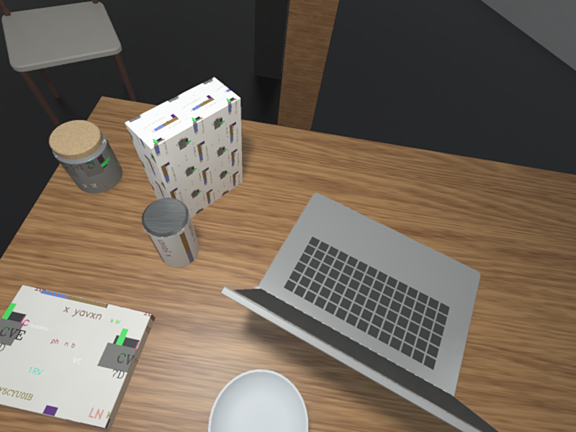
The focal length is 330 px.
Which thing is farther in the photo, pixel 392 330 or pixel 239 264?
pixel 239 264

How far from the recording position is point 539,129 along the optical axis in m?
2.217

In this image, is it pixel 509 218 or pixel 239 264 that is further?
pixel 509 218

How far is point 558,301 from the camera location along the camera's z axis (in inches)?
23.90

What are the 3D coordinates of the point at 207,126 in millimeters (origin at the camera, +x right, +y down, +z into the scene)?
(-116, -129, 479)

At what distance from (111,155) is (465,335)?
0.679m

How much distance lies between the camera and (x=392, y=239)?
0.624 meters

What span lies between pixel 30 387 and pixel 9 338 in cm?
7.9

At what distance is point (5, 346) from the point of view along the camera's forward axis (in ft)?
1.499

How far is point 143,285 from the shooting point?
1.786 feet

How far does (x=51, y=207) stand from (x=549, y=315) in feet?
2.989

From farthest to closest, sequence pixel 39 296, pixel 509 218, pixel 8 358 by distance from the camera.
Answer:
pixel 509 218, pixel 39 296, pixel 8 358

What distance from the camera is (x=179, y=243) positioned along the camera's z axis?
0.495 m

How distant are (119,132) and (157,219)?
0.339 metres

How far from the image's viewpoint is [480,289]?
60.3cm

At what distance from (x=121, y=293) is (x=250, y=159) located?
352mm

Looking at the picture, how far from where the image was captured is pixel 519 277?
0.624 m

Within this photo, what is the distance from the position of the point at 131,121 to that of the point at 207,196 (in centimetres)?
19.7

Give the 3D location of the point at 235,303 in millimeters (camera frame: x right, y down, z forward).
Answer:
(-87, 143, 545)

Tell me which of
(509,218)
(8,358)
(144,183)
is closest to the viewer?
(8,358)

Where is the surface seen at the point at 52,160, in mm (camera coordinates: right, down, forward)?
(-1203, -281, 1694)

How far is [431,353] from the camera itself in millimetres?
524
